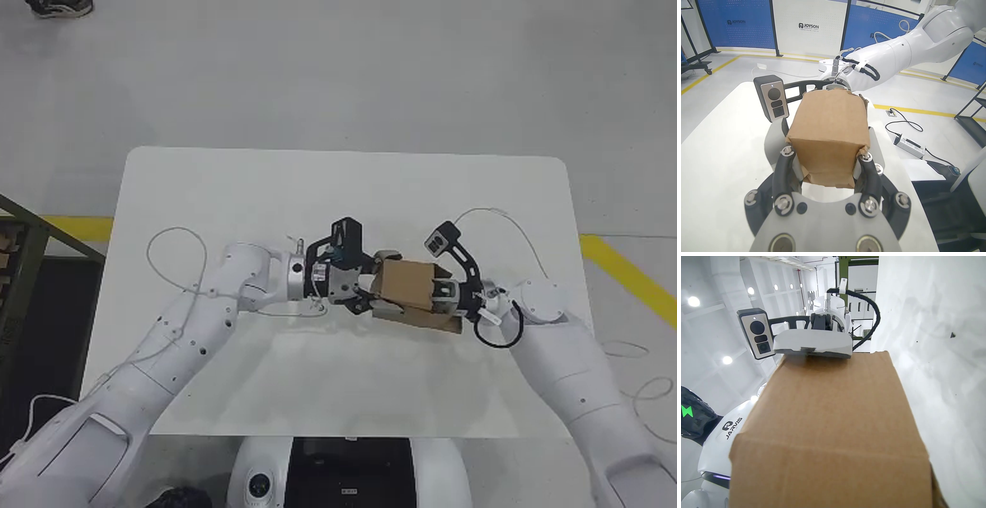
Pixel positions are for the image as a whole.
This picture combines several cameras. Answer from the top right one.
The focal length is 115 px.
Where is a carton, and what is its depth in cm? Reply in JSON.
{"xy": [828, 133], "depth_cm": 9.4}
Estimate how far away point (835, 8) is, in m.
1.943
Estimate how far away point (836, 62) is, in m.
0.204
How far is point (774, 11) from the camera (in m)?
1.971
